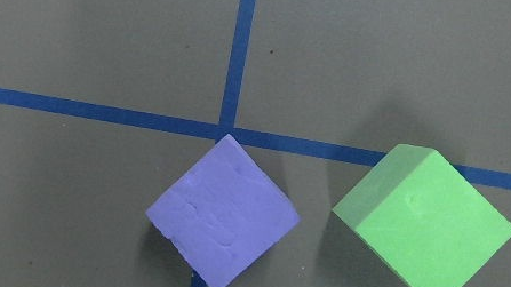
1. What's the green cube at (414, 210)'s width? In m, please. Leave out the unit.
0.077
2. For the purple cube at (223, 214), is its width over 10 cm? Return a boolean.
False
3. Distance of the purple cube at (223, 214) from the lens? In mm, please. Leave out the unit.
281
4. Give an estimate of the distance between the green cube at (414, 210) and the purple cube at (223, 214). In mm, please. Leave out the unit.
100
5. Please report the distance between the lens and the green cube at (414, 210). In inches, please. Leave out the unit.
10.8
